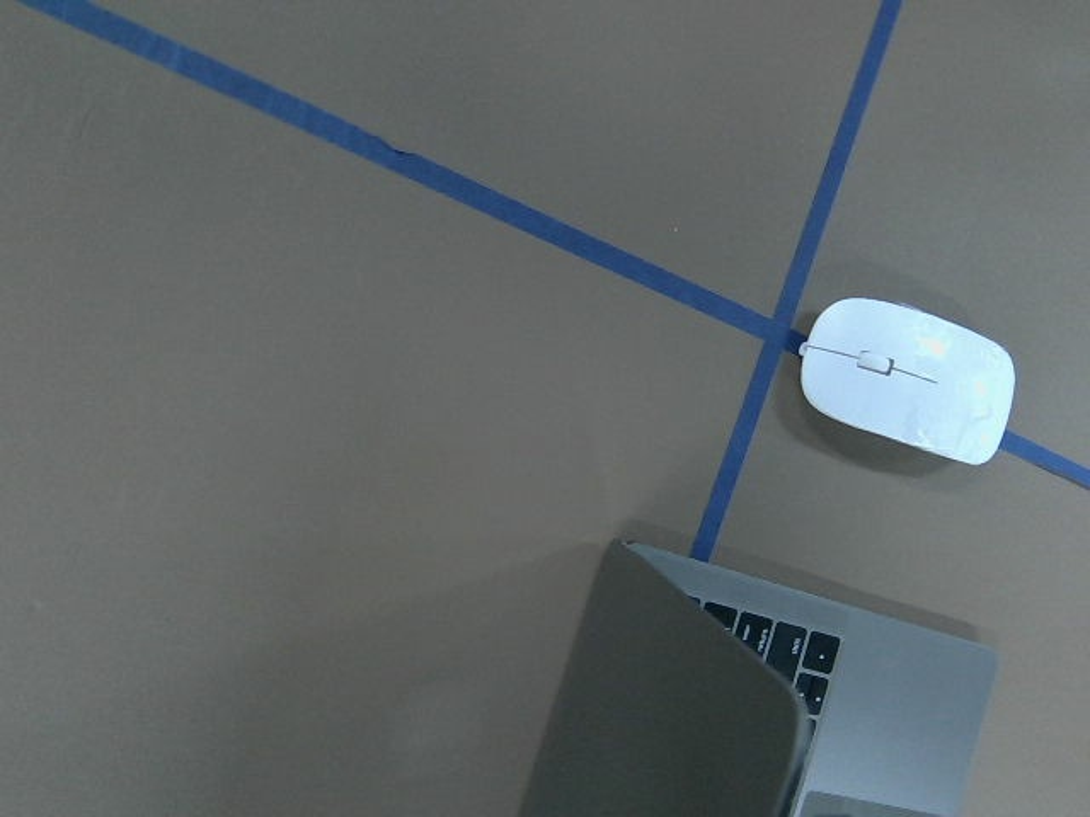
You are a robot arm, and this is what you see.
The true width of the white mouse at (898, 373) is 5.8 cm.
